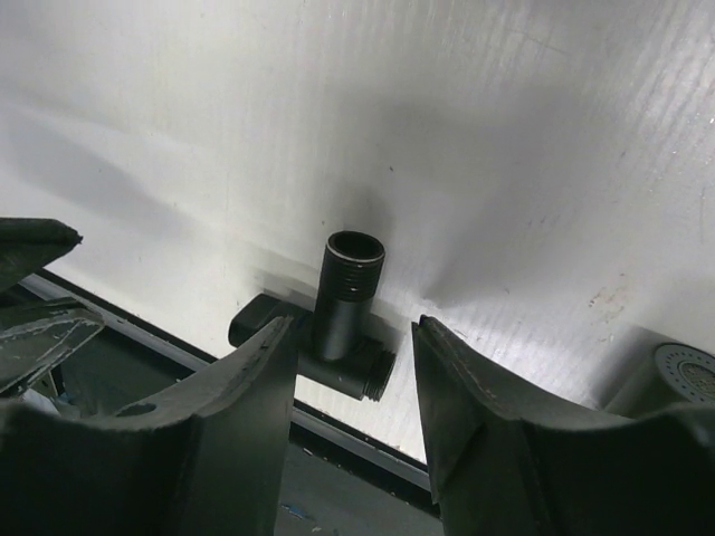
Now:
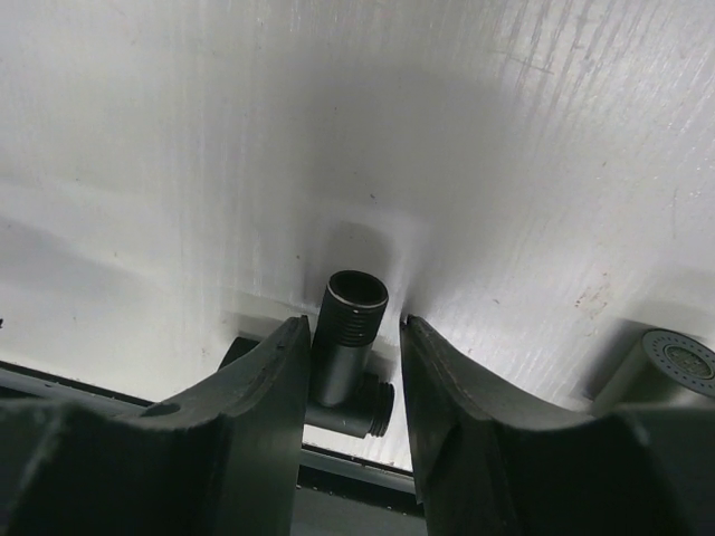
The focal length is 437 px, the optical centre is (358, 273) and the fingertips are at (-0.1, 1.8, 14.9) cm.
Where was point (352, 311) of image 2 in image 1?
[351, 266]
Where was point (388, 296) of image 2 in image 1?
[385, 253]
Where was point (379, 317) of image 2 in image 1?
[377, 273]
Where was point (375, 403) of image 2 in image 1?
[373, 365]
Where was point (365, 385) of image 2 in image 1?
[365, 348]
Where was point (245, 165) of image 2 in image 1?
[283, 132]
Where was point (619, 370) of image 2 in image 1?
[628, 381]
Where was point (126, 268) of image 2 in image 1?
[182, 217]
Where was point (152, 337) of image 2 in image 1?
[197, 284]
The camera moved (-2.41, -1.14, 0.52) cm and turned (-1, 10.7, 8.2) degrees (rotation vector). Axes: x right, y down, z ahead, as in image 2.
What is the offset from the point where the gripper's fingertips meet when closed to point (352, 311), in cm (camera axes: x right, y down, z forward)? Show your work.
Match in image 1: (351, 266)
Lens distortion: small
With the camera's turn undone = (351, 266) rotated by (1, -10.7, -8.2) degrees = (267, 265)
Disparity in x = 267 − 352 = -85 px
Pixels from centre = 267 − 358 = -91 px
Depth = (focal length × move right − pixels from centre × move ahead) ÷ disparity = (437 × (-2.41) − (-91) × 0.52) ÷ (-85) = (-1053.17 − (-47.32)) ÷ (-85) = -1005.85 ÷ (-85) = 11.8 cm
Right of the camera = (x − centre x) × depth ÷ focal length = (352 − 358) × 11.8 ÷ 437 = -0.2 cm
Down from the camera = (y − centre y) × depth ÷ focal length = (311 − 273) × 11.8 ÷ 437 = 1.0 cm
From the fingertips = (right, down, depth) − fingertips = (-0.2, 1.0, 11.8) − (-0.1, 1.8, 14.9) = (-0.1, -0.8, -3.1) cm
Is that point where the fingertips would close? no
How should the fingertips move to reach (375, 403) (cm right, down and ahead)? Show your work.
Match in image 1: (373, 365)
Lens distortion: small
With the camera's turn undone = (373, 365) rotated by (1, -10.7, -8.2) degrees = (304, 361)
Disparity in x = 304 − 375 = -71 px
Pixels from centre = 304 − 358 = -54 px
Depth = (focal length × move right − pixels from centre × move ahead) ÷ disparity = (437 × (-2.41) − (-54) × 0.52) ÷ (-71) = (-1053.17 − (-28.08)) ÷ (-71) = -1025.09 ÷ (-71) = 14.4 cm
Right of the camera = (x − centre x) × depth ÷ focal length = (375 − 358) × 14.4 ÷ 437 = 0.6 cm
Down from the camera = (y − centre y) × depth ÷ focal length = (403 − 273) × 14.4 ÷ 437 = 4.3 cm
From the fingertips = (right, down, depth) − fingertips = (0.6, 4.3, 14.4) − (-0.1, 1.8, 14.9) = (0.7, 2.5, -0.5) cm
Is that point where the fingertips would close? maybe
